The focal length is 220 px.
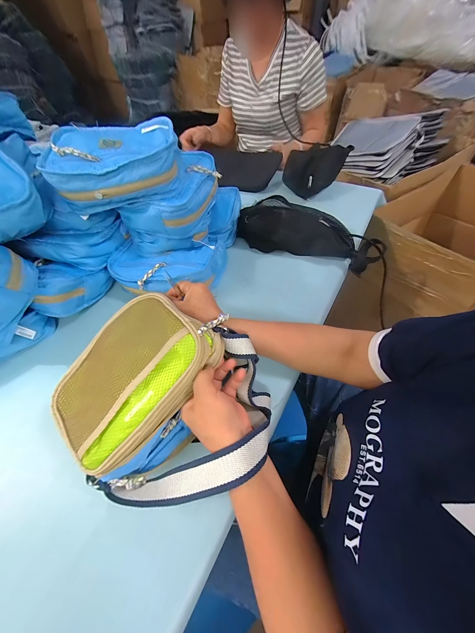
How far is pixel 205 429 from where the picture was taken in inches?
8.62

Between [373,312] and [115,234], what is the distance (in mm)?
862

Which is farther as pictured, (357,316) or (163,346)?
(357,316)

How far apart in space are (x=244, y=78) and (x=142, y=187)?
828 mm

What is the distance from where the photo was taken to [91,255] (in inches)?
16.77

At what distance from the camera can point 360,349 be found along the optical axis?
29.2cm

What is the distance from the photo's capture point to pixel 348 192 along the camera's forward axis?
67.9 centimetres

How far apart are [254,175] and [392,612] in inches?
38.48

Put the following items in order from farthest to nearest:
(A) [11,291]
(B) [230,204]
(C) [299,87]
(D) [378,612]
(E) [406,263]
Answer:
(C) [299,87] → (E) [406,263] → (B) [230,204] → (A) [11,291] → (D) [378,612]

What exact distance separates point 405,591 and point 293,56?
1.23 meters

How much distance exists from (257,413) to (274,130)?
3.485 ft

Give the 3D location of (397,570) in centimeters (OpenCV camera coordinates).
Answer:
(11.0, 17.5, 15.1)

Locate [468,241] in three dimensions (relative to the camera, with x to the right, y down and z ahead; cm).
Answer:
(98.7, -32.2, 93.4)

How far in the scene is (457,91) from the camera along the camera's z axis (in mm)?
1486

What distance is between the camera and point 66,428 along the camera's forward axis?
0.855 feet

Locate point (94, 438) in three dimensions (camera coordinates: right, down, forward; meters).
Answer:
(-0.154, 0.132, 0.235)

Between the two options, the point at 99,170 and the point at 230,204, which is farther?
the point at 230,204

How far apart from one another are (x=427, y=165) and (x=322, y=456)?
4.269 feet

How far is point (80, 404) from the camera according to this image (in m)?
0.27

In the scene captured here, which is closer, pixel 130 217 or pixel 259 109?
pixel 130 217

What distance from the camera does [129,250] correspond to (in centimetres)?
47.7

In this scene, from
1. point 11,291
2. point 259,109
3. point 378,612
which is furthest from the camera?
point 259,109

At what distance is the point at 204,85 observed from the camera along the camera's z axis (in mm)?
2038
